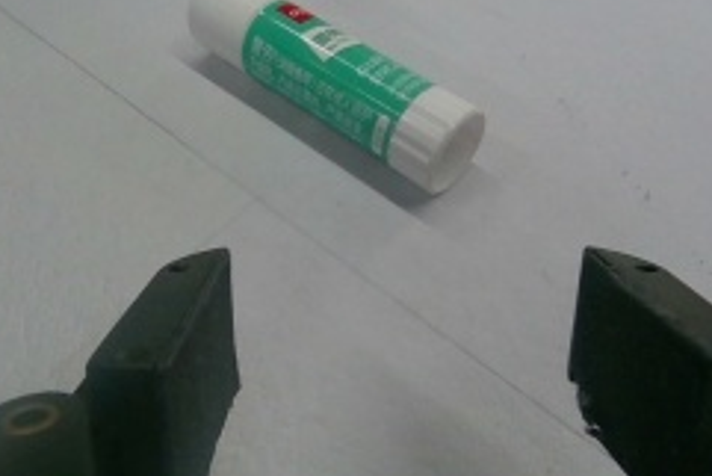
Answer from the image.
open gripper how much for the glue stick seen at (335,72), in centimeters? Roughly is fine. ~2 cm
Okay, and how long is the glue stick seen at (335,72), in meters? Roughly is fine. ~0.10 m
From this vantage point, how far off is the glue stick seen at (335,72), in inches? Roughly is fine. ~7 in
